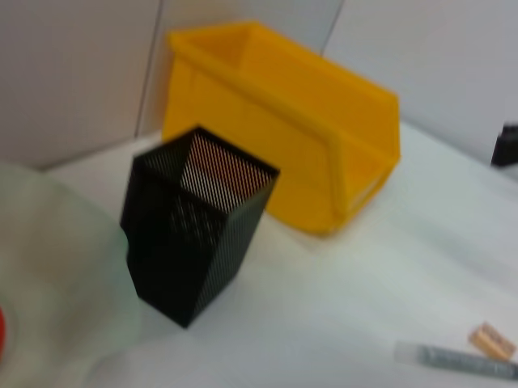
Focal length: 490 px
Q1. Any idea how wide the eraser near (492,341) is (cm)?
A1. 2.2

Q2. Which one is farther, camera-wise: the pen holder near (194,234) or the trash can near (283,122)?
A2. trash can

